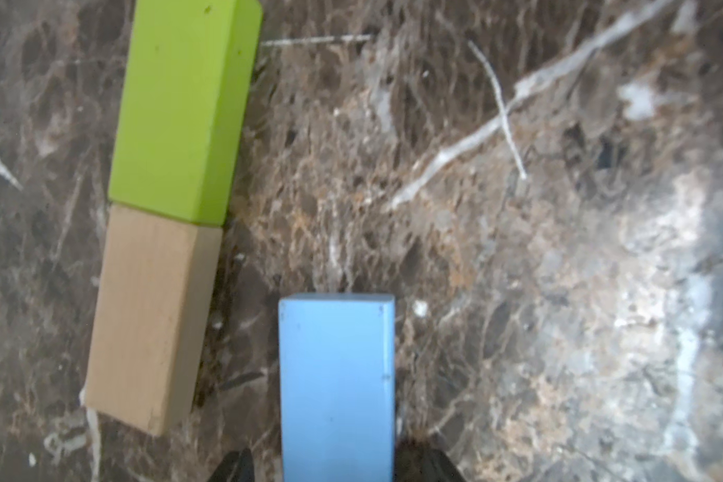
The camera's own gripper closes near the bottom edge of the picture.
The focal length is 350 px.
Q: State the lateral offset of the green block near (197, 14) with respect to the gripper tips. In centimetres, please. No need to be exact. Spell it out.
A: left: four centimetres
Q: Which side would I find the bare wood block near (159, 259) on relative to my fingers, left or right?
A: left
Q: Where is the bare wood block near (159, 259) vertically relative to where my hand is pointing, in the wrist camera image, in centimetres? No need to be exact. Spell it out.
A: up: five centimetres
Q: Tell me how to nudge the arm so it's aiming right at the light-blue block near (336, 331). In centimetres, please. No need to be exact. Spell it out.
A: right: zero centimetres, up: four centimetres
Q: What's the remaining forward stroke to the bare wood block near (159, 259), in centimetres? No need to be exact. Spell it out.
A: three centimetres
